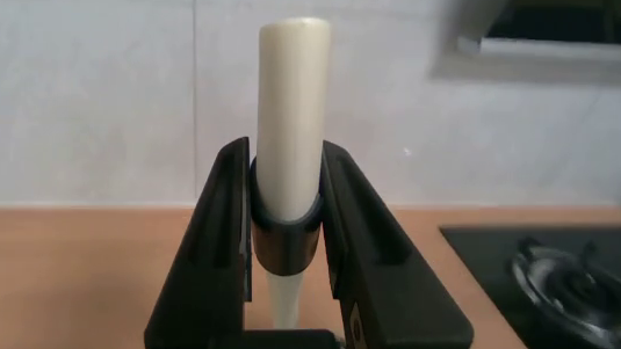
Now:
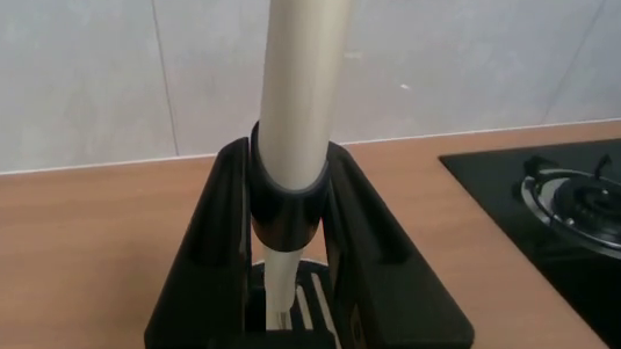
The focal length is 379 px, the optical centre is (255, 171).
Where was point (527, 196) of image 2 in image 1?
[518, 273]
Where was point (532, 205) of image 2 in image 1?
[522, 282]
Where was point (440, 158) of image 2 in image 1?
[440, 227]
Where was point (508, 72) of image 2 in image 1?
[508, 154]
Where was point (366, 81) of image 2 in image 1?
[377, 150]
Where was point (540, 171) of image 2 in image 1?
[531, 249]
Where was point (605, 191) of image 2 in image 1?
[591, 279]
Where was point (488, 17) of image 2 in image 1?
[492, 106]
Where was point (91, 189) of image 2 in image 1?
[114, 225]
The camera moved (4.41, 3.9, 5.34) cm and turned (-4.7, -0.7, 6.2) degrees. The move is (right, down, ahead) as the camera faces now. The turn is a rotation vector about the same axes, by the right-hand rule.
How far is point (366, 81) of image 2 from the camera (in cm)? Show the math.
In image 1: (377, 150)
Lens distortion: small
With the camera's turn undone = (377, 150) rotated by (4.7, 0.7, -6.2) degrees = (379, 105)
Shift in y = 105 − 81 = 24 px
Pixels from centre = 105 − 171 = -66 px
Depth = (focal length × move down − pixels from centre × move ahead) ÷ shift = (379 × 3.9 − (-66) × 5.34) ÷ 24 = (1478.1 − (-352.44)) ÷ 24 = 1830.54 ÷ 24 = 76.3 cm
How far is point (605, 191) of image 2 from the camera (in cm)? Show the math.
In image 1: (591, 279)
Lens distortion: too large to triangulate
Depth by eye ≈ 66.2 cm
